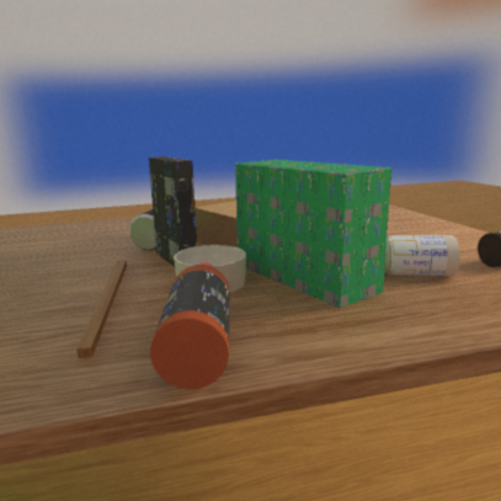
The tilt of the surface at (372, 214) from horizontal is 90 deg.
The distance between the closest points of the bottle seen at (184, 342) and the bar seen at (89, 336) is 3 inches.
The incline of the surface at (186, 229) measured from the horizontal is 89 deg.
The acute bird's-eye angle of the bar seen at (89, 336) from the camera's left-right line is 81 deg.
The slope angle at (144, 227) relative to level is 90 deg.
